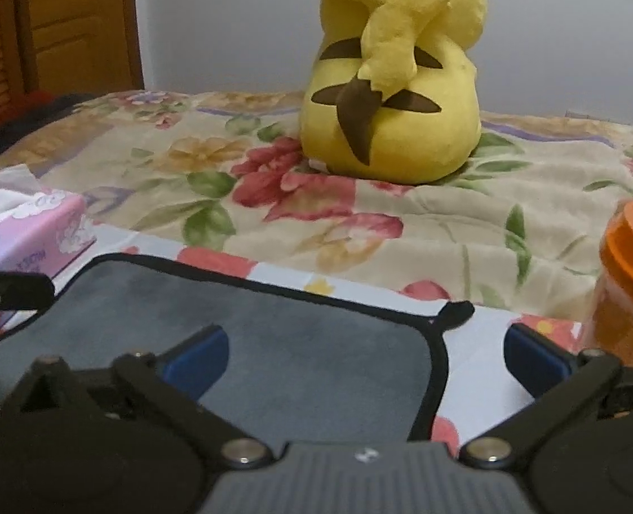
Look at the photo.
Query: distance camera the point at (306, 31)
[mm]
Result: ~1412 mm
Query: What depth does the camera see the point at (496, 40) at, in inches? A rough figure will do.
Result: ~47 in
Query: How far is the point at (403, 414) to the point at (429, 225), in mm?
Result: ~256 mm
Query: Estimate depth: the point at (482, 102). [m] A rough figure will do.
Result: ~1.36 m
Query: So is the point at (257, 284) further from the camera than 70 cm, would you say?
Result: no
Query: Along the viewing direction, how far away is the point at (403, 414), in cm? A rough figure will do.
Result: ~22 cm
